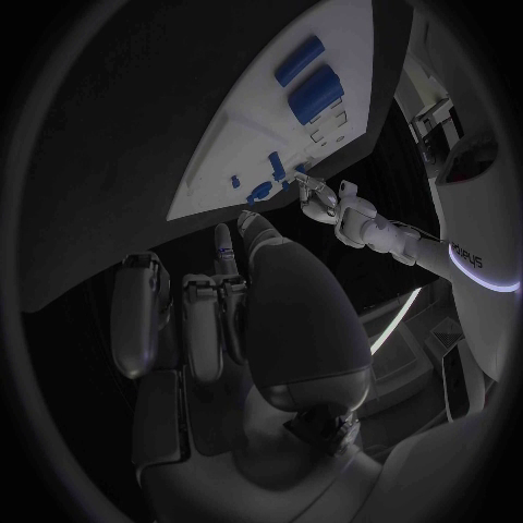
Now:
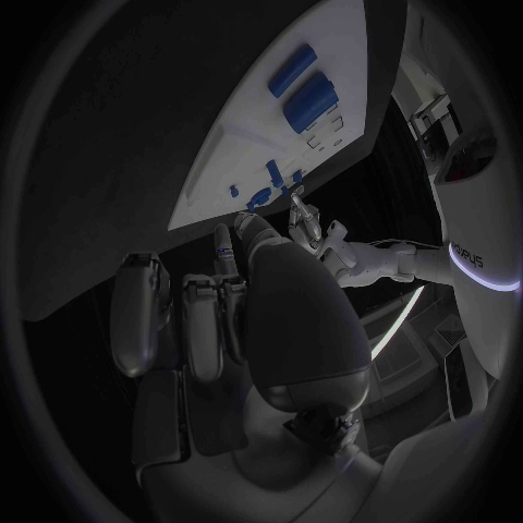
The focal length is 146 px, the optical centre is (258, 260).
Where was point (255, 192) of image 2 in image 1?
[256, 185]
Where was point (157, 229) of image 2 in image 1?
[156, 218]
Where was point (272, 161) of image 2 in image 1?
[275, 153]
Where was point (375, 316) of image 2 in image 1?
[372, 316]
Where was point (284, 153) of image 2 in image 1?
[287, 145]
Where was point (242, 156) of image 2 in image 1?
[245, 145]
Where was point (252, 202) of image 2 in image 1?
[252, 195]
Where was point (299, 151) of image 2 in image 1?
[301, 145]
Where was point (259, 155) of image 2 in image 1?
[262, 146]
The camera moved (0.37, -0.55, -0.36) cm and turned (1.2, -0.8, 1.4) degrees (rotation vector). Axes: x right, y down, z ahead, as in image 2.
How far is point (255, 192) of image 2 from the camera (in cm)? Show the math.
Same point in image 1: (256, 185)
Lens distortion: too large to triangulate
Estimated depth ≈ 36.7 cm
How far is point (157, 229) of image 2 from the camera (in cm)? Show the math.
Same point in image 1: (156, 218)
Lens distortion: too large to triangulate
Estimated depth ≈ 25.5 cm
